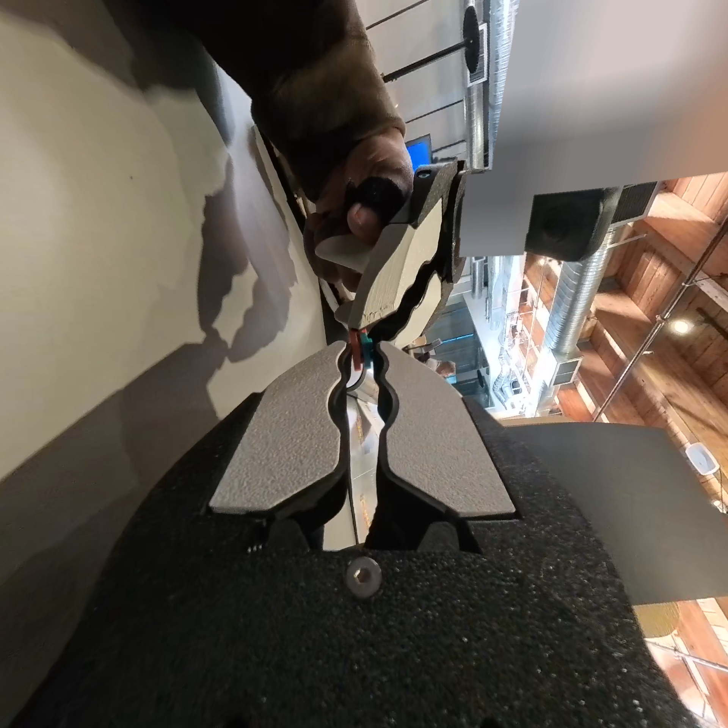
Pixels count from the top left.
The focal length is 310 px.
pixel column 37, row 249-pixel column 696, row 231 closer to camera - pixel column 37, row 249
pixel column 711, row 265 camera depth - 233 centimetres
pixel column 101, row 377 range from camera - 10 centimetres
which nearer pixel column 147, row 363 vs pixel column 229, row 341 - pixel column 147, row 363
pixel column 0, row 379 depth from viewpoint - 8 centimetres
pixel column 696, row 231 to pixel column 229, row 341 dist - 384 centimetres
